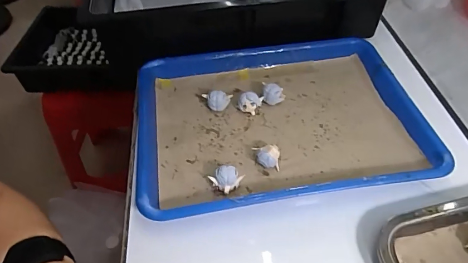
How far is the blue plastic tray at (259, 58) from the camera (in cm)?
45.7
